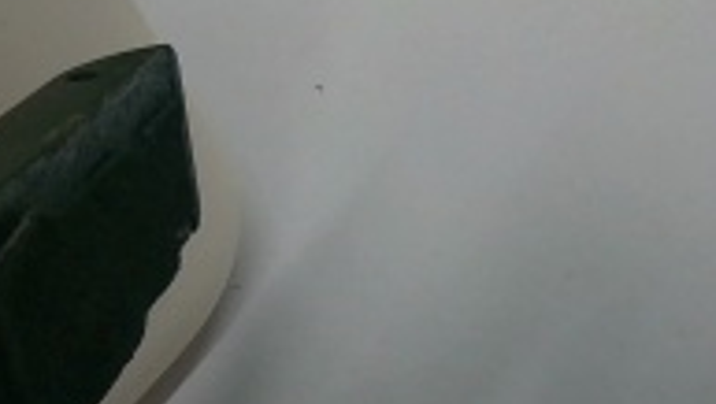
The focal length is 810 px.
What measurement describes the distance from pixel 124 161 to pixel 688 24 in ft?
0.44

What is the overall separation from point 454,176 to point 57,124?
97 millimetres

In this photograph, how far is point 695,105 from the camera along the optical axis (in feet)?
0.52

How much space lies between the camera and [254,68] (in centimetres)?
21.1

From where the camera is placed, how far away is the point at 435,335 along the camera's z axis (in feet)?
0.48

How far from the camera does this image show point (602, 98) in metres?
0.17

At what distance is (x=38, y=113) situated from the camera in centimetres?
8.8

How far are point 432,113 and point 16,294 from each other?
119 mm

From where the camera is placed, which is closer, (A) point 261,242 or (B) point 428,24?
(A) point 261,242

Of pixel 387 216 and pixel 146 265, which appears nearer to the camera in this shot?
pixel 146 265

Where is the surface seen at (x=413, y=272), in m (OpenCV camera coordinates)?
(0.011, 0.013, 0.157)

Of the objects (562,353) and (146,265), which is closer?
(146,265)

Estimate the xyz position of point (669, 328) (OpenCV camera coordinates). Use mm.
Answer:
(53, 22, 133)

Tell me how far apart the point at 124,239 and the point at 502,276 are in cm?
7.9

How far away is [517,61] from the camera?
18.3 cm

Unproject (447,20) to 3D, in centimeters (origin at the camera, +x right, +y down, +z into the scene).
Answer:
(2.3, -4.6, 20.0)

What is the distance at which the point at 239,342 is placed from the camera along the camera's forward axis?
16.1cm

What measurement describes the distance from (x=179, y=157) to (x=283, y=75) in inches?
4.25

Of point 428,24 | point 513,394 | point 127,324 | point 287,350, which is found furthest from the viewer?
point 428,24

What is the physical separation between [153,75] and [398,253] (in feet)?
0.25

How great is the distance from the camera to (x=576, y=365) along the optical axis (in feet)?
0.44

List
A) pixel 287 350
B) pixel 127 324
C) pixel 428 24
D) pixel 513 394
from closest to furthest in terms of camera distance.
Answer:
pixel 127 324
pixel 513 394
pixel 287 350
pixel 428 24

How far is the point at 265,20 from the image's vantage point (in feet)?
0.73
